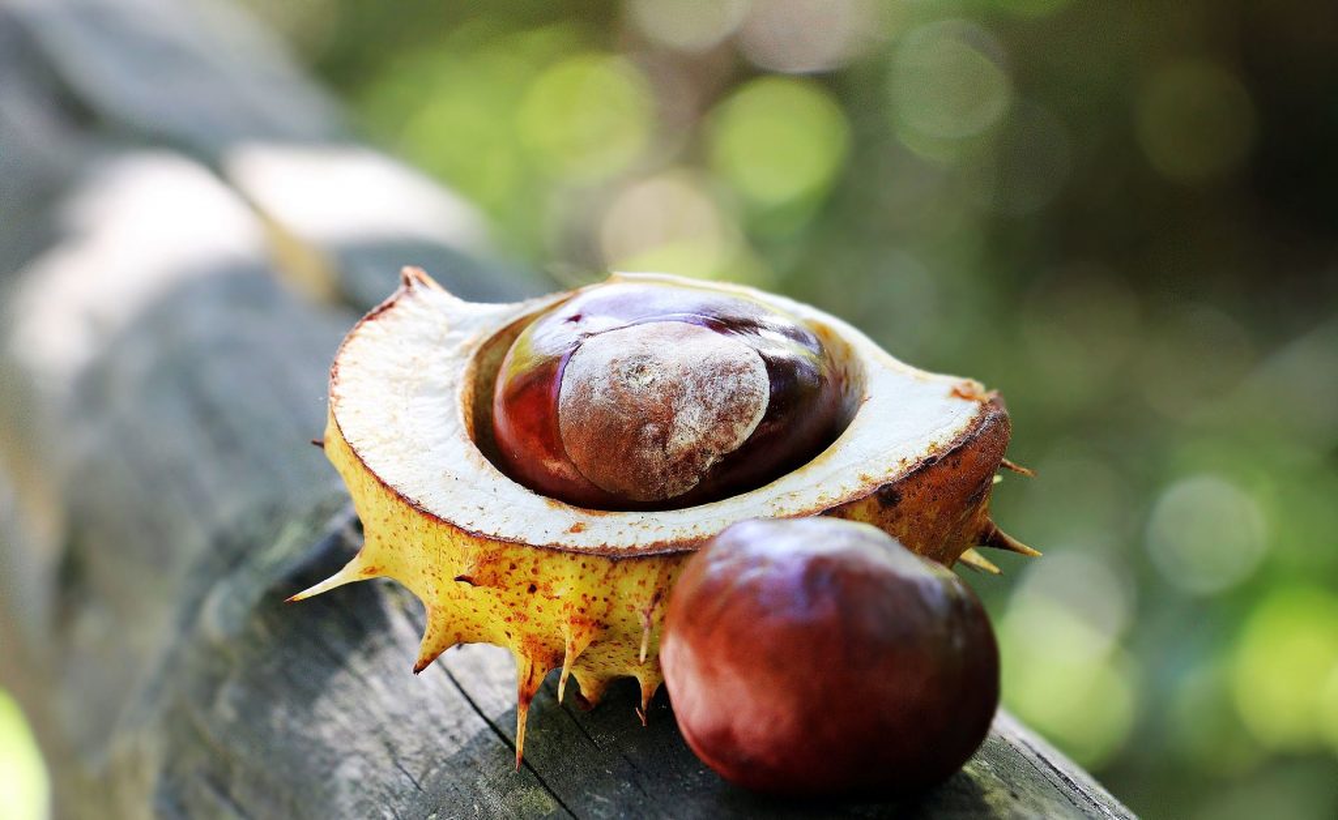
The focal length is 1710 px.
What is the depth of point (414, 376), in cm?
17.3
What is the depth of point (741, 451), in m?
0.155
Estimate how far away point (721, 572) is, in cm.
13.6
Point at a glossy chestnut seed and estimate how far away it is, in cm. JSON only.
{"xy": [661, 397], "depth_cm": 15.4}
